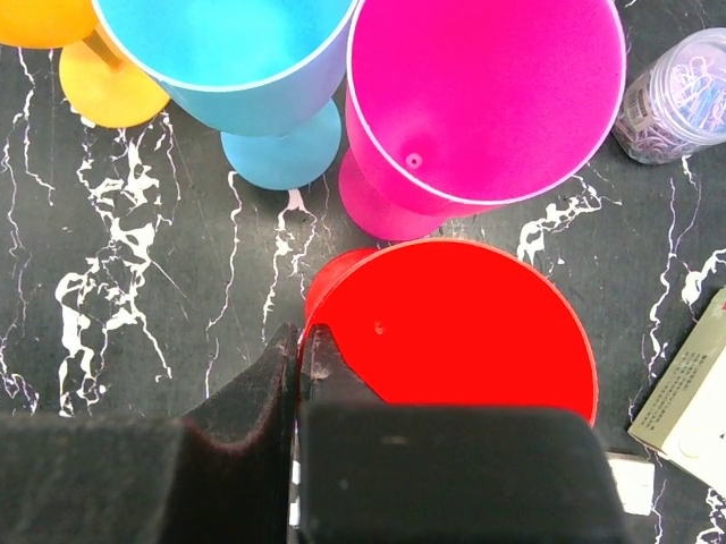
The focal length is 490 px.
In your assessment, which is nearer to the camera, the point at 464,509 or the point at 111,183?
the point at 464,509

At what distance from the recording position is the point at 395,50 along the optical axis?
19.1 centimetres

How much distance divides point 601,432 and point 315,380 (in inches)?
11.09

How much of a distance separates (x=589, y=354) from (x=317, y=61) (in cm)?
11.2

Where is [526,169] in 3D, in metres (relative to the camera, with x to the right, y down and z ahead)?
(0.058, -0.037, 0.180)

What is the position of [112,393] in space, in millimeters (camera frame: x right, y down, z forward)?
(-155, 76, 293)

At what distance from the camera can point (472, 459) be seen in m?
0.03

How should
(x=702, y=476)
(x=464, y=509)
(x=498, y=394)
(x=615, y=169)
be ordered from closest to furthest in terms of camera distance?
(x=464, y=509) < (x=498, y=394) < (x=702, y=476) < (x=615, y=169)

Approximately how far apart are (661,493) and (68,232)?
40.5cm

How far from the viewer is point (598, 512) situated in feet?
0.10

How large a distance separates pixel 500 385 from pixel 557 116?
0.10 m

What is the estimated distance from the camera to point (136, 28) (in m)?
0.16

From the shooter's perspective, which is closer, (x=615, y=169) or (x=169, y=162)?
(x=169, y=162)

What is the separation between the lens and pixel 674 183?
0.32m

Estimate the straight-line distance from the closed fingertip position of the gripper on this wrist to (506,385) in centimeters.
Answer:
7.4

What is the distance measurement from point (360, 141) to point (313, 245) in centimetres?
15.5

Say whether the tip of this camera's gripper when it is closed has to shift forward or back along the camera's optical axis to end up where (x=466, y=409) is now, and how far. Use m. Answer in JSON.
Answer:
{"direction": "back", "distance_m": 0.114}

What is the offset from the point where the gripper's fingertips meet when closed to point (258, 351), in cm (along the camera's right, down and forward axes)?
(-4.7, 3.0, 15.3)

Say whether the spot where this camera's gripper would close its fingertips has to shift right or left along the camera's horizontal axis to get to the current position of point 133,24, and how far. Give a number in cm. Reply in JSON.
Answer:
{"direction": "left", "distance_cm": 5.7}

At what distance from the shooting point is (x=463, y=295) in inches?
6.98

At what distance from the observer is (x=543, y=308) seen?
14.7cm

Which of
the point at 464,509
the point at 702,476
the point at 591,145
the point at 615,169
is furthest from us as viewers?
the point at 615,169

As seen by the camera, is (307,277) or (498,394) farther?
(307,277)

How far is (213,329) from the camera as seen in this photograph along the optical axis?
0.30 meters

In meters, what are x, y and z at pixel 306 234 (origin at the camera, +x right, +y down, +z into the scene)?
(-0.035, -0.024, 0.305)

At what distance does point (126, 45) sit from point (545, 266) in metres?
0.26

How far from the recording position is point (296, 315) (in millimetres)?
303
